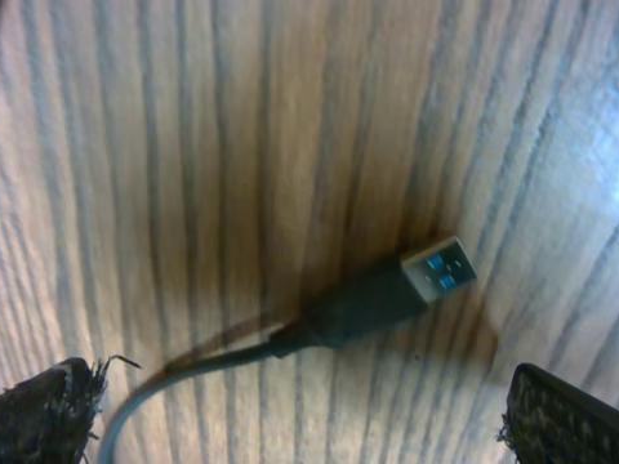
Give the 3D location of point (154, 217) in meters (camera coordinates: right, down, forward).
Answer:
(-0.037, -0.004, 0.101)

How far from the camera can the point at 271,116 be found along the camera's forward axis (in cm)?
8.7

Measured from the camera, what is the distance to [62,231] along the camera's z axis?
0.349 feet

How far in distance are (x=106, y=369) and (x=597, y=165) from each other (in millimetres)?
137

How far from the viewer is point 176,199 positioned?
0.10m

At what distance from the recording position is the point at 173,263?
0.10 m

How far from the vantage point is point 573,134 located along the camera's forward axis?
0.264 ft

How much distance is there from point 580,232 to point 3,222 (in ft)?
0.46

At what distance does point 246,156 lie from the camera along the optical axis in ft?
0.30

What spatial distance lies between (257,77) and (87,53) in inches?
1.45

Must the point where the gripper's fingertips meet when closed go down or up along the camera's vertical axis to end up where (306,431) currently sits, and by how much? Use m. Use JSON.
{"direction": "down", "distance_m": 0.024}

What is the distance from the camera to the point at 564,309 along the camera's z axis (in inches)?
3.78

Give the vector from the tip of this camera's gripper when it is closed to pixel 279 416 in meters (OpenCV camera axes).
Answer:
(-0.008, 0.020, 0.028)

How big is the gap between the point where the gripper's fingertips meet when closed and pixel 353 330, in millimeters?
17

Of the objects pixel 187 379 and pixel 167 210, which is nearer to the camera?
pixel 167 210

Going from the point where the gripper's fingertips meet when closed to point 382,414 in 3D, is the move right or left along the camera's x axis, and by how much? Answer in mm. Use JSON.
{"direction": "right", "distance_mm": 21}

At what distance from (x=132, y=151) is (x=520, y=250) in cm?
9.0

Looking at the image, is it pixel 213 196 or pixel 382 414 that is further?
pixel 382 414

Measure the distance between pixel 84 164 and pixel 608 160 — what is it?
0.11 metres

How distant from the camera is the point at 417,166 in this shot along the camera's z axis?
0.09m

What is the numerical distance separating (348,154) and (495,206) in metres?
0.03

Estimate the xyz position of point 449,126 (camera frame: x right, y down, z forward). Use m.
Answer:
(0.028, -0.021, 0.083)

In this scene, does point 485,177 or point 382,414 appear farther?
point 382,414

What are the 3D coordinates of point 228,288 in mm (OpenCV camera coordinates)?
(-20, 14, 106)

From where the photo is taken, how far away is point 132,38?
8.5cm
